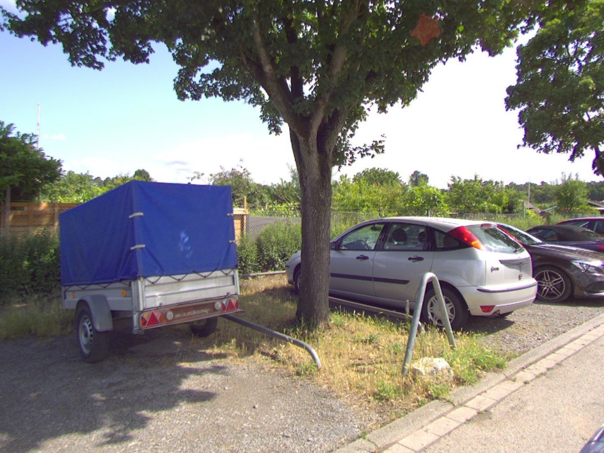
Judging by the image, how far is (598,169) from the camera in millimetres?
18242

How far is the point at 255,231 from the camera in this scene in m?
12.0

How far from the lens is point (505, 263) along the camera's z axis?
5774 mm

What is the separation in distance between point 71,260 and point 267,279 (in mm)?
4338

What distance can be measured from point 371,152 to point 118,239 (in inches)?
133

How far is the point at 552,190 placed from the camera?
139 ft

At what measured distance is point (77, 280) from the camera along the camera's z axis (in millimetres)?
4797

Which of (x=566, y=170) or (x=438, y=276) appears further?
(x=566, y=170)

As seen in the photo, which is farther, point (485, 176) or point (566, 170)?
point (566, 170)

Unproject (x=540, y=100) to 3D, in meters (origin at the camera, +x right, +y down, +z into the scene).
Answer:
(9.05, -4.65, 17.14)

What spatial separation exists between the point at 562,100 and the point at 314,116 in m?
14.0

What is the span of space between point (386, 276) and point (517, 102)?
12976mm

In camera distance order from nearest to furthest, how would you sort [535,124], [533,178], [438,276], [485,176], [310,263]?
1. [310,263]
2. [438,276]
3. [535,124]
4. [485,176]
5. [533,178]

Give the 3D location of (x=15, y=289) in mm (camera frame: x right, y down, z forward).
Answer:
(-4844, 1033, 7012)

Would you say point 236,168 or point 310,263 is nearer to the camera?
point 310,263

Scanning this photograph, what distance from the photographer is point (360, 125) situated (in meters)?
6.77

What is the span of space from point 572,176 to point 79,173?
4230cm

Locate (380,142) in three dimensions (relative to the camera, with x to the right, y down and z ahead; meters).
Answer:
(1.00, -1.05, 5.63)

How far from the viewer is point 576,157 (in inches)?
695

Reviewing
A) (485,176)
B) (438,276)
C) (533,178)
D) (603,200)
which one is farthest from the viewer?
(603,200)

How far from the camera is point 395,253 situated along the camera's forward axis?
6403mm

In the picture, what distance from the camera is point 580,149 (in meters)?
17.5

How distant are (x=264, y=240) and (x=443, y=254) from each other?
5.74 m
